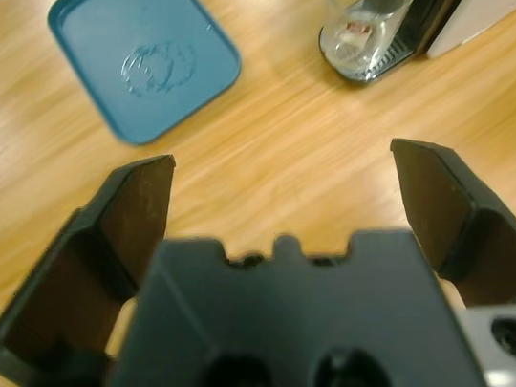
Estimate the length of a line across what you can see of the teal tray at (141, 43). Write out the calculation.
Physical size ≈ 16.8 cm
Edge pixels: (84, 84), (199, 4)
Size in pixels = √((199 − 84)² + (84 − 4)²) = 140 px
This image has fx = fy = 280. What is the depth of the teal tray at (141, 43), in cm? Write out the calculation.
Distance = focal length × physical size ÷ size in pixels = 280 × 16.8 ÷ 140 = 33.6 cm
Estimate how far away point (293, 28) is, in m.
0.333
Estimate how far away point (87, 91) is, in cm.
32.7
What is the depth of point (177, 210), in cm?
30.7
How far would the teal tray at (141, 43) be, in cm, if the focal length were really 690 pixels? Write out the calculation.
Distance = focal length × physical size ÷ size in pixels = 690 × 16.8 ÷ 140 = 82.8 cm
